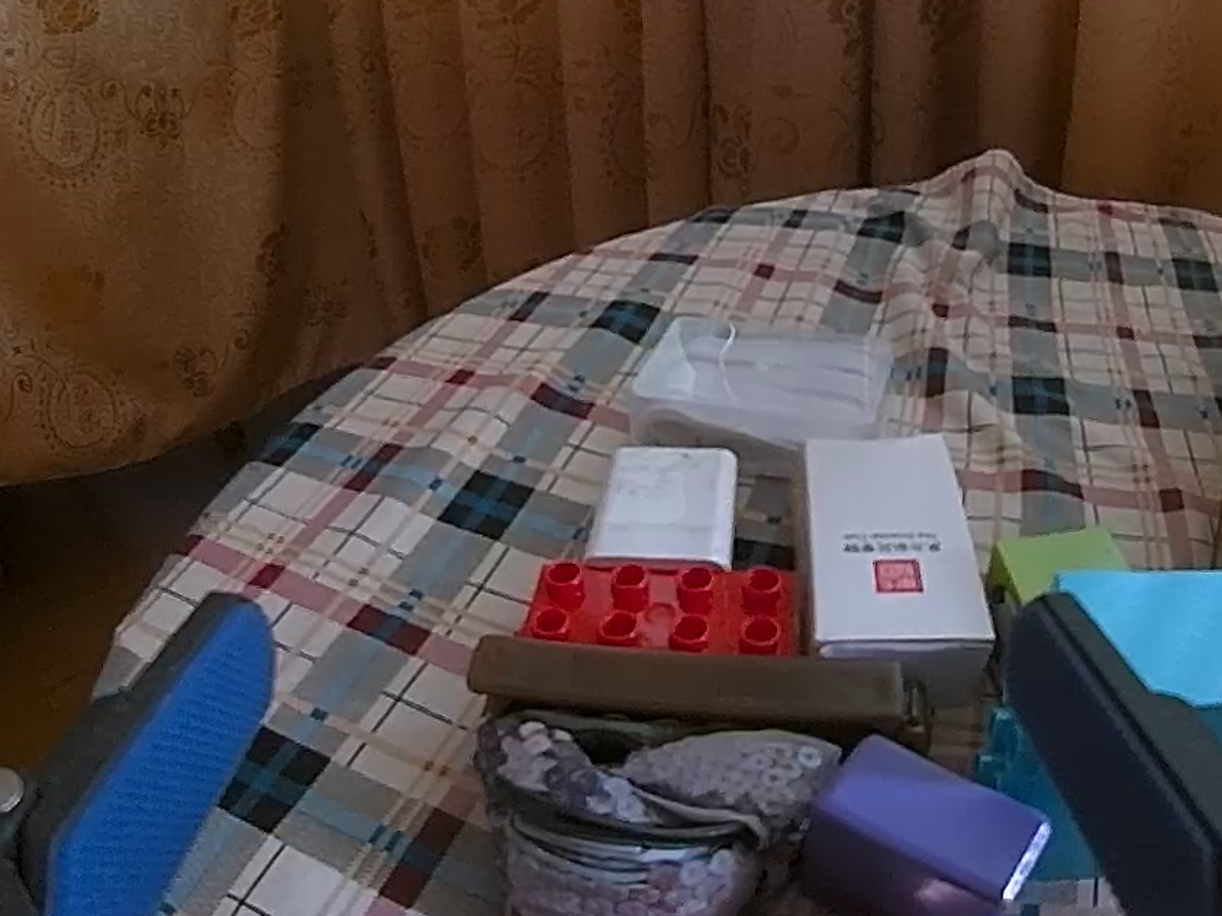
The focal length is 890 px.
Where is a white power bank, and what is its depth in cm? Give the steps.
Location: (667, 506)
Edges: (601, 499), (735, 508)
Apparent size = sqrt((735 - 601)^2 + (508 - 499)^2) = 134 px
Real size ≈ 3.5 cm
Depth = focal length * real size / apparent size = 890 * 3.5 / 134 = 23.2 cm
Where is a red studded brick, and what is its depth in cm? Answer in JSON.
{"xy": [664, 608], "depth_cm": 20.0}
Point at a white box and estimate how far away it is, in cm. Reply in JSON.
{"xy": [896, 547], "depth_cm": 20.2}
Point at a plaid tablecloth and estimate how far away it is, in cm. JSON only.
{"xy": [374, 518], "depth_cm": 24.7}
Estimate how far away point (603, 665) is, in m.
0.178
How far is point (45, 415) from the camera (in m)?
0.858
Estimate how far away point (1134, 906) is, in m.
0.064
